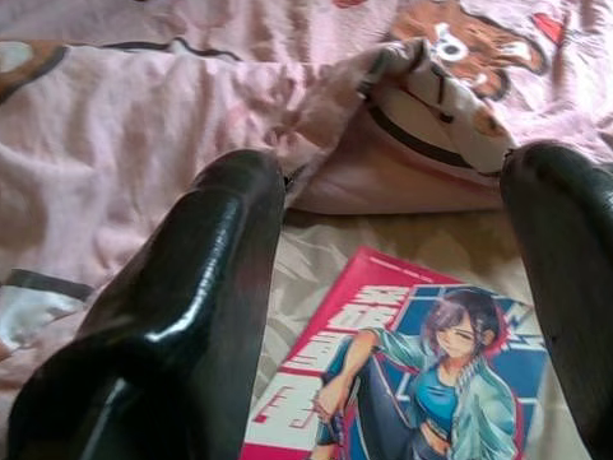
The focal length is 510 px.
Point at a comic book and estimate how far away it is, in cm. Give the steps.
Location: (402, 399)
Edge pixels: (278, 370), (522, 457)
Span in pixels = sqrt((522 - 278)^2 + (457 - 370)^2) = 259 px
Real span: about 14.5 cm
Distance = focal length * real span / span in pixels = 510 * 14.5 / 259 = 28.6 cm
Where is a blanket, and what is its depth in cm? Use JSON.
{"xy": [514, 23], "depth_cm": 65.0}
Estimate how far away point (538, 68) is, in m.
0.572
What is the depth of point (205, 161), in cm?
38.5
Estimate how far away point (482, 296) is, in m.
0.348
